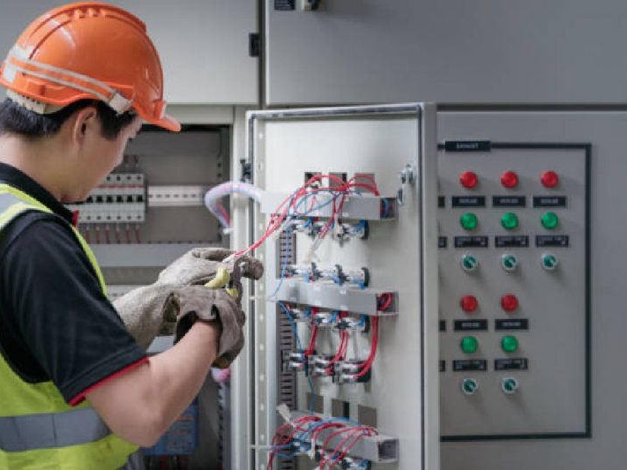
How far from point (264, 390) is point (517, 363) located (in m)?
0.69

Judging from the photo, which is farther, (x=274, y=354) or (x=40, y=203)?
(x=274, y=354)

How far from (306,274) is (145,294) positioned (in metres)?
0.60

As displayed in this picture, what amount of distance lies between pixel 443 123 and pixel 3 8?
3.94ft

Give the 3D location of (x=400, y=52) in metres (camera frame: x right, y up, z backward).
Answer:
(0.24, 0.49, -2.32)

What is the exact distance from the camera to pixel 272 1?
2.26m

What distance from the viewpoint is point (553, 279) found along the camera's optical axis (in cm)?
234

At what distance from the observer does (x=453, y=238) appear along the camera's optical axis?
7.56ft

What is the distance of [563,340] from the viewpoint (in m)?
2.35

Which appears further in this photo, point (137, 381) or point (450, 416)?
point (450, 416)

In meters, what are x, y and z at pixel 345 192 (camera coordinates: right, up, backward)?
(0.07, 0.10, -1.93)

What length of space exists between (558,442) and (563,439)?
0.01m

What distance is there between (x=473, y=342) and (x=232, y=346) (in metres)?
1.02

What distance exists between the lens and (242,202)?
2.27 meters

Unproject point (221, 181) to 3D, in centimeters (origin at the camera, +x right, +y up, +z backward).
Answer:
(-30, 17, -275)

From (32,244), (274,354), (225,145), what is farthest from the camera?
(225,145)

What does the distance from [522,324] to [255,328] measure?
0.73 metres

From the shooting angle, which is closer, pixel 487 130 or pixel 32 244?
pixel 32 244

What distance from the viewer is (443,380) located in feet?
7.54

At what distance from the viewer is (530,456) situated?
2330mm

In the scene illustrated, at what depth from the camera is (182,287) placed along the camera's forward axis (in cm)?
155

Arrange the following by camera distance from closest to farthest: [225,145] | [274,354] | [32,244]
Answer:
[32,244] → [274,354] → [225,145]

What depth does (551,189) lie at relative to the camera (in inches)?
91.9
